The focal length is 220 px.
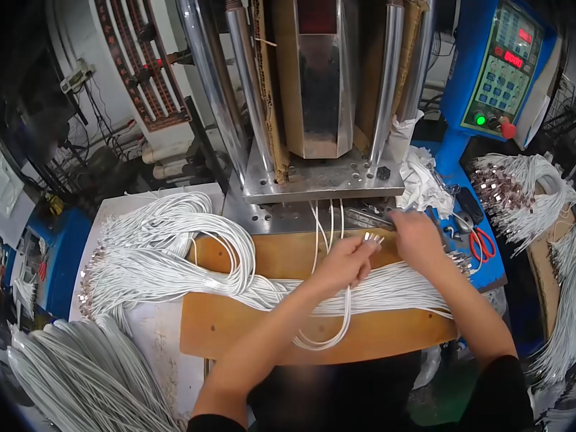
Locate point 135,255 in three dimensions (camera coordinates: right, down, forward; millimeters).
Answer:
(-373, 95, 438)

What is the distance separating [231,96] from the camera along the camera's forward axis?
340 mm

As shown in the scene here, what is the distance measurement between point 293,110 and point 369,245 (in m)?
0.233

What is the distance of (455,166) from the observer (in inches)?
16.19

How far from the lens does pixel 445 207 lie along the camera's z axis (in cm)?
41.8

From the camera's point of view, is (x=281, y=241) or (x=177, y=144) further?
(x=177, y=144)

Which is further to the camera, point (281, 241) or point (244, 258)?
point (281, 241)

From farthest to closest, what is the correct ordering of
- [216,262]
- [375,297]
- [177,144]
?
[177,144] → [216,262] → [375,297]

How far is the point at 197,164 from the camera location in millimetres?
595

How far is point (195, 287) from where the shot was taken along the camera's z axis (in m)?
0.377

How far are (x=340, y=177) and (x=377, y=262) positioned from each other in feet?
0.562

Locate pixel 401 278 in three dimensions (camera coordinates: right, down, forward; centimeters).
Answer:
(20.5, 11.4, 35.4)

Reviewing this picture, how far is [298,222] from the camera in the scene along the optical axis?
0.480 meters

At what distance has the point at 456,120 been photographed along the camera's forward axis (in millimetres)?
309

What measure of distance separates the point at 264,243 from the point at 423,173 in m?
0.399

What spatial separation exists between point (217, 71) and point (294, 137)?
0.564ft

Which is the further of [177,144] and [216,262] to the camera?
[177,144]

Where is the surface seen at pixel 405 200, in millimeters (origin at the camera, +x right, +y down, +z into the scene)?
(262, -34, 448)

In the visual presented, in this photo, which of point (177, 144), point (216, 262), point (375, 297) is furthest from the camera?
point (177, 144)

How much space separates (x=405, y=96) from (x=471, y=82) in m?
0.138

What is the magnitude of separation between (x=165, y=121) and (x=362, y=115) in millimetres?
378

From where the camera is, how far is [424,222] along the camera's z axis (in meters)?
0.335

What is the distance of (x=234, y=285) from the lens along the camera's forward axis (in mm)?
361
